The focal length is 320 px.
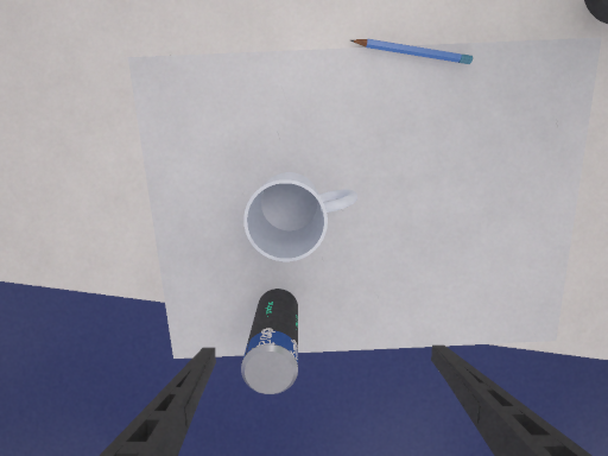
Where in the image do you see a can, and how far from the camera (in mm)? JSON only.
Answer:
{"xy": [272, 343], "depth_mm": 296}

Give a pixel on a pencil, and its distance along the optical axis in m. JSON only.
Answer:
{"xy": [415, 50], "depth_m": 0.352}

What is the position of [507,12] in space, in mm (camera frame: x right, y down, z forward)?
(223, -236, 353)

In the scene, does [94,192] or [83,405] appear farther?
[83,405]

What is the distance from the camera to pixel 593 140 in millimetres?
385

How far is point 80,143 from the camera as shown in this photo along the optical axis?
0.377 m

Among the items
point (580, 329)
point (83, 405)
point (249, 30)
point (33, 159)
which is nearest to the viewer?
point (249, 30)

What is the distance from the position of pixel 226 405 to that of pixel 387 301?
1104 millimetres

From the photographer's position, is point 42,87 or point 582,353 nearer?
point 42,87

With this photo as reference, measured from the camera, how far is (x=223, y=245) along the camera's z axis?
1.336ft

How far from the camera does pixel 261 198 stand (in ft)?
1.282

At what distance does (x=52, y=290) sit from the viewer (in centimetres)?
114.0

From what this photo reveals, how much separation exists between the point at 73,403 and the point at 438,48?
162.7cm

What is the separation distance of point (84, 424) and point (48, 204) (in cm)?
131.0

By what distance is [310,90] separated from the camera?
0.368 meters

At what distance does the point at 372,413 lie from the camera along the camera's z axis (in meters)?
1.278

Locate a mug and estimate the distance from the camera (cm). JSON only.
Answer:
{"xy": [291, 216], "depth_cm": 39.6}

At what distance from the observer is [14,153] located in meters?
0.379

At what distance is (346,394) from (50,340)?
112.5cm

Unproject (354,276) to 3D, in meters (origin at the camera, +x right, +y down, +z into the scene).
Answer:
(0.066, 0.063, 0.419)
